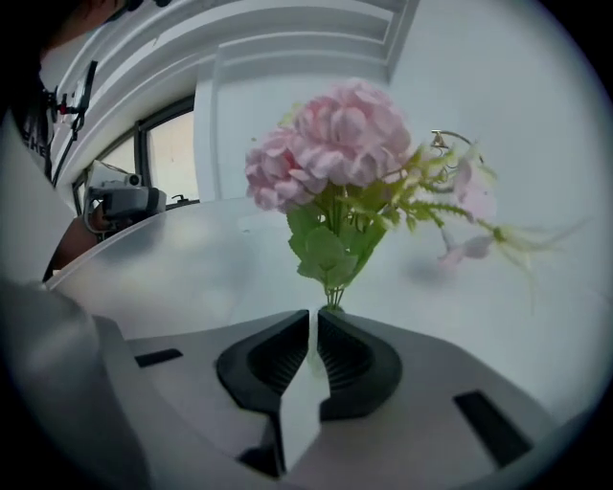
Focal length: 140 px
**Check: the point at (230, 116) nearer than 100 cm to camera? Answer yes or no.**
yes

**Which is further off, the point at (197, 196) or the point at (199, 181)?**
Comparing the point at (197, 196) with the point at (199, 181), the object at greater depth is the point at (197, 196).

**How far would I have to move to get from the point at (197, 196) to the point at (269, 125) in a straight line in cm?**
In the real scene, the point at (197, 196) and the point at (269, 125) are separated by 84 cm, point to point.

**How far from the point at (238, 118) is the point at (430, 281) in cm?**
The point at (238, 118) lies at a distance from the point at (430, 281) of about 109 cm.

**What's the z-distance of the point at (213, 156) from the camera in cm?**
The depth of the point at (213, 156) is 62 cm.

**Tell me the distance from the viewpoint to the point at (269, 125). I need it in cm.**
The point at (269, 125) appears at a camera distance of 60 cm.

**Camera-wise, the point at (430, 281) or the point at (238, 118), which is closer?**
Looking at the point at (430, 281) and the point at (238, 118), what sits nearer the lens is the point at (430, 281).

**Determine the distance from the point at (230, 116) to the point at (199, 181). I need it in cm.**
Between the point at (230, 116) and the point at (199, 181), the distance is 39 cm.

